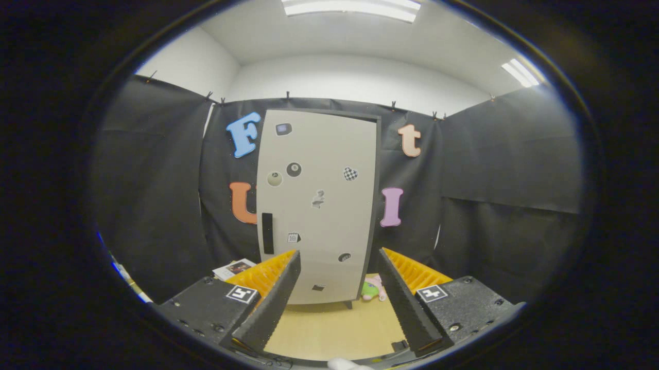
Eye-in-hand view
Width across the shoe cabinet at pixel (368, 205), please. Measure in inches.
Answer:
15 in or so.
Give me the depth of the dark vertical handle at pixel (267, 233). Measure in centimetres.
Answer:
Somewhere near 48 cm.
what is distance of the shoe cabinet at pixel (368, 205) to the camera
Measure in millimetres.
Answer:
Estimated at 534 mm.
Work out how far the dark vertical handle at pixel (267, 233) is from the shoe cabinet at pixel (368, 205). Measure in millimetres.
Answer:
337 mm
